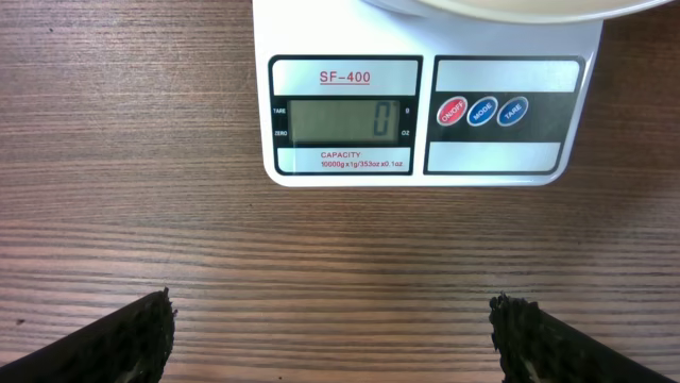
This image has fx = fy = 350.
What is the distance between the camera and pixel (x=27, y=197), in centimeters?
It's roughly 19 centimeters from the lens.
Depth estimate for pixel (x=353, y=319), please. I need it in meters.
Close to 0.21 meters.
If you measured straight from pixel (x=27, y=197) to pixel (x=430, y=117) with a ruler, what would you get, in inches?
About 9 inches apart.
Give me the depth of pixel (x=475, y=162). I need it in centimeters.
17 centimeters, roughly.
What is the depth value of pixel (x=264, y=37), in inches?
The depth is 6 inches.
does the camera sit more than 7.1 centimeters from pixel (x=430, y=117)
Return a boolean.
True
